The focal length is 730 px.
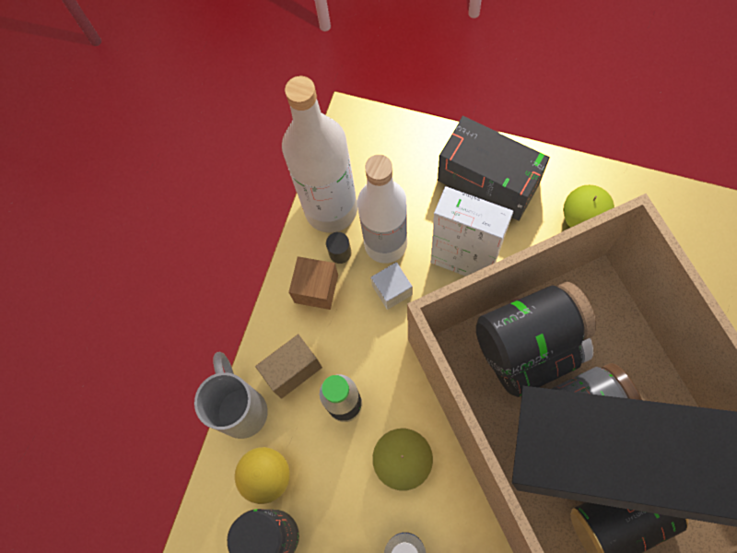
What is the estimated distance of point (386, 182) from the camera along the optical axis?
2.599 feet

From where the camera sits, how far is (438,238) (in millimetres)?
894

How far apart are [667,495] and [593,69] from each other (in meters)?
1.314

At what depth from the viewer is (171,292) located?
165.9 cm

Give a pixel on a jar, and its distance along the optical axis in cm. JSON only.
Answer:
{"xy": [535, 328], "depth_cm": 78.6}

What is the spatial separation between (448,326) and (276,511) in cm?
31.4

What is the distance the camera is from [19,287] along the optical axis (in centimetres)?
168.4

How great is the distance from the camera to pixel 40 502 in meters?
1.529

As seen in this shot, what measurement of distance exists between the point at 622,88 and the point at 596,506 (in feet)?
4.025

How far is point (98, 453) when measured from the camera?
155.4 cm

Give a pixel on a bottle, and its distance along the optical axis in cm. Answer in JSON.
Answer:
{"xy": [318, 160], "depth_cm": 82.4}

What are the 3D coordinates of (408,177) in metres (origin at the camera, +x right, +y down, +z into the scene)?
(0.057, -0.141, 1.033)

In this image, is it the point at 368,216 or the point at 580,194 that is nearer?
the point at 368,216

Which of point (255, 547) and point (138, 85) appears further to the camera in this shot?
point (138, 85)

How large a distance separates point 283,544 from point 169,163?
1.193 metres

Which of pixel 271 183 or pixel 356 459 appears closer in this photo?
pixel 356 459

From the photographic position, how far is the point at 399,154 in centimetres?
104.5

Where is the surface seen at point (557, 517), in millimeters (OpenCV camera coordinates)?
(229, 291, 878)

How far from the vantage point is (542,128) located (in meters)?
1.736
